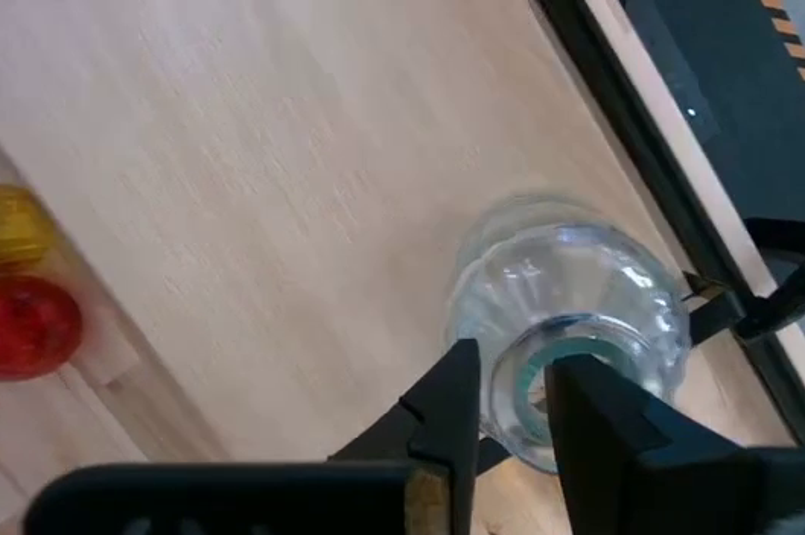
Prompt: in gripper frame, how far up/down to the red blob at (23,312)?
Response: down 7.5 centimetres

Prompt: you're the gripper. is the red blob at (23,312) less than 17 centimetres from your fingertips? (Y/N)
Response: N

